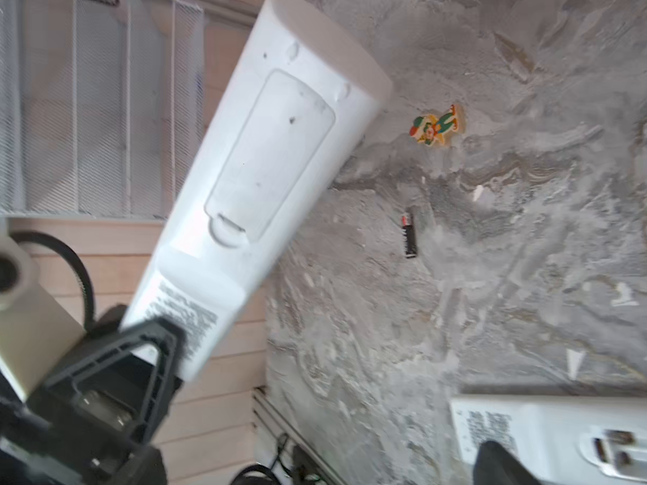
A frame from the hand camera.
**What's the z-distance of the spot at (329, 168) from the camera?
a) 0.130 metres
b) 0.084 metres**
a

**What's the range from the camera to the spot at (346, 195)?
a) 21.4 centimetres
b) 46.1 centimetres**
b

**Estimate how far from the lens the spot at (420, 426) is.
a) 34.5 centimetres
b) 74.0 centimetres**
a

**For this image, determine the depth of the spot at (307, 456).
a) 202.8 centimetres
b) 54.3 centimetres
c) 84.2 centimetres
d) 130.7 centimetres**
b

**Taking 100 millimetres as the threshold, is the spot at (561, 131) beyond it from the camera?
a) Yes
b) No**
a

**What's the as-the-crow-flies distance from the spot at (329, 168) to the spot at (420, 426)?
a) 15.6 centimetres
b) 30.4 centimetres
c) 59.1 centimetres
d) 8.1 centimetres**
b

